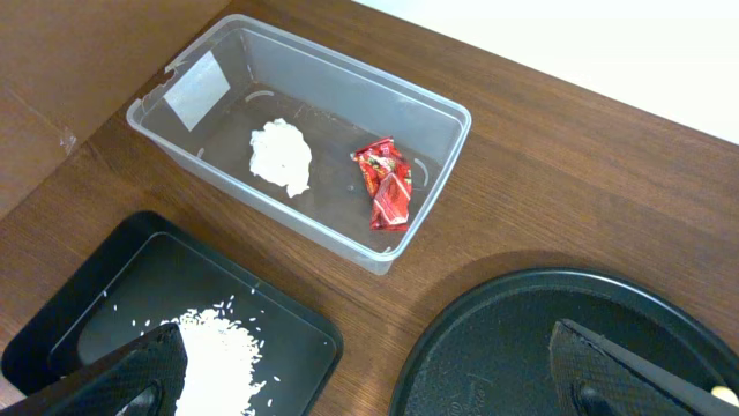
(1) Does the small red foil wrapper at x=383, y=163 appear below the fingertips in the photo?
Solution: Nope.
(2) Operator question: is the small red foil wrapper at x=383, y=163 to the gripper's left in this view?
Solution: Nope
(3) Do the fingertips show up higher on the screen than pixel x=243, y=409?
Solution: Yep.
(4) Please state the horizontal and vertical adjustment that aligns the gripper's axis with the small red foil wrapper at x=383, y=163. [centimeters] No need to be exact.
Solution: It's 1cm to the right and 7cm down.
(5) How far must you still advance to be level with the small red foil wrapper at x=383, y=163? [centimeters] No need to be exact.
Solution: 34cm in the pointing direction.
